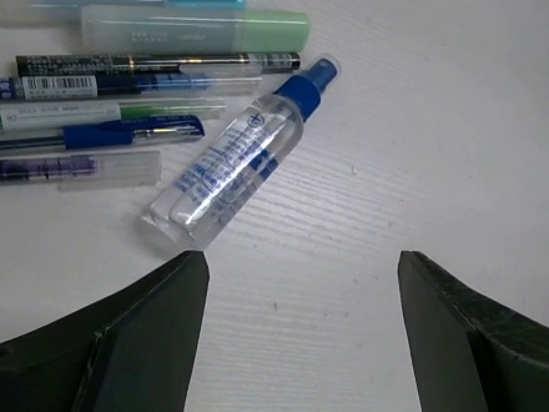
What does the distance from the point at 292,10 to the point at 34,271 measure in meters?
0.198

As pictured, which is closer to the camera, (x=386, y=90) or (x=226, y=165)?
(x=226, y=165)

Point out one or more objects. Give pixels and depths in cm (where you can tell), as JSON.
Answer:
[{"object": "small clear spray bottle", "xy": [236, 159]}, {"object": "green highlighter", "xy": [191, 26], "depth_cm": 24.7}, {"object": "white table", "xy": [479, 89], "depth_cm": 34.5}, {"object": "stationery", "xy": [117, 46], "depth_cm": 23.9}]

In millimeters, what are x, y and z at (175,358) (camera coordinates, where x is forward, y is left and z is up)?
(121, 24, -37)

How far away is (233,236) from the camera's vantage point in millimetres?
257

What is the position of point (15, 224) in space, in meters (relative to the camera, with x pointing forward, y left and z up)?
(0.220, 0.111, -0.008)

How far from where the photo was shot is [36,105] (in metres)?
0.229

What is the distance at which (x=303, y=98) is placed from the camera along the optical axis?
0.259 meters

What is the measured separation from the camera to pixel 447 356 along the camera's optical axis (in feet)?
0.307

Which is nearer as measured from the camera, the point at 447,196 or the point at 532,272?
the point at 447,196

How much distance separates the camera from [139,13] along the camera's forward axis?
0.771 feet

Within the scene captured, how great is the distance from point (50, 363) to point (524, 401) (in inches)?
2.48

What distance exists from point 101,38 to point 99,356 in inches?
7.49

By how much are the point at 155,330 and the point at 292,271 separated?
16.4cm

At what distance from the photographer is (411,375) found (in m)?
0.287

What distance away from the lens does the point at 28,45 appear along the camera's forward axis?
23.2 cm

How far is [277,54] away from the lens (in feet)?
0.903
